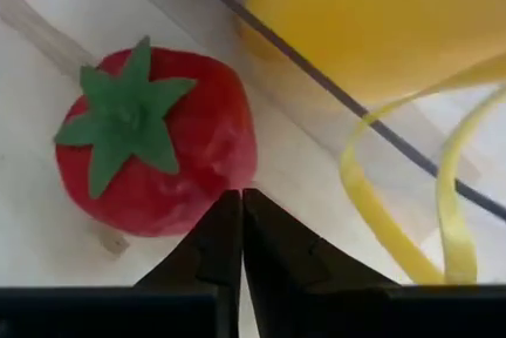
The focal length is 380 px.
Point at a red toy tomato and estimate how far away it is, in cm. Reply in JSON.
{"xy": [156, 136], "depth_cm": 10.6}
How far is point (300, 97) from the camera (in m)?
0.170
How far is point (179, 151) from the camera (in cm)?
10.7
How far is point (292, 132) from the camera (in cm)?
17.0
